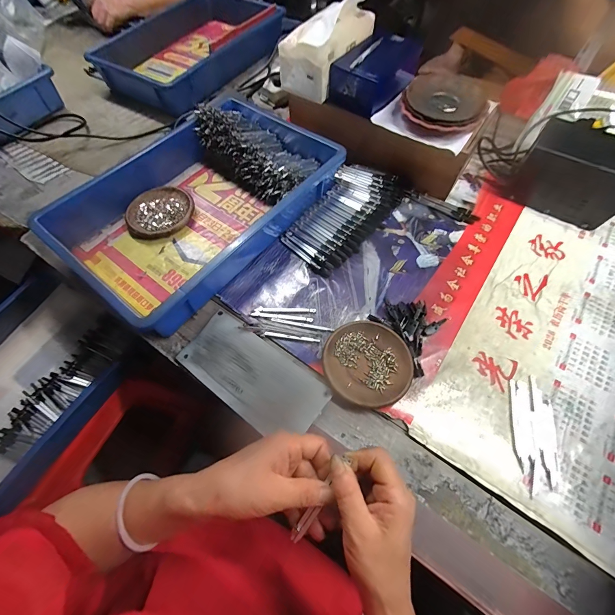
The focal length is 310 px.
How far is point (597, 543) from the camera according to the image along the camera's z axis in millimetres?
336

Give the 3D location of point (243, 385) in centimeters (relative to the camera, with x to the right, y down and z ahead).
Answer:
(-8.4, 10.1, 39.9)

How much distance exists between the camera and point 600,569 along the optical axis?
317 mm

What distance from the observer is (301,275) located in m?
0.491

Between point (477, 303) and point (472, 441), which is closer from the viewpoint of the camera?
point (472, 441)

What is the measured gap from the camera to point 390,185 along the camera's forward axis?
1.816 feet

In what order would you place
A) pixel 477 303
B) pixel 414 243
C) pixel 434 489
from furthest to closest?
pixel 414 243
pixel 477 303
pixel 434 489

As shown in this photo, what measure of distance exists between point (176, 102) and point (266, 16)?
311 mm

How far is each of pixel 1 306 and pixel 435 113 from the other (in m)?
0.825

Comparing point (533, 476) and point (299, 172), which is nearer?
point (533, 476)

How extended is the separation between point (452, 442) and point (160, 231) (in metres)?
0.520

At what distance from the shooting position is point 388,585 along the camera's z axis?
0.249 metres

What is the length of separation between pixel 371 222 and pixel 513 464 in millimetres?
375

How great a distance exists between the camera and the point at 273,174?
519mm

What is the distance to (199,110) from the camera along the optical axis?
0.546 meters

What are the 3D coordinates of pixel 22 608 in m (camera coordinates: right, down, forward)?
(-0.207, 0.218, 0.219)

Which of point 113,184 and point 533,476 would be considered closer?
point 533,476

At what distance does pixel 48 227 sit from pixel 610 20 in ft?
3.590

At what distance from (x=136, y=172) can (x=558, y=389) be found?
0.724 meters

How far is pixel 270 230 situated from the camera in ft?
1.665

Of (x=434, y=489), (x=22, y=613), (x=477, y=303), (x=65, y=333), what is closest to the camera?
(x=22, y=613)

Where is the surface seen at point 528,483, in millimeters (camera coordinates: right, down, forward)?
(244, 195, 356)

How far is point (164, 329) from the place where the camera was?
0.403 m
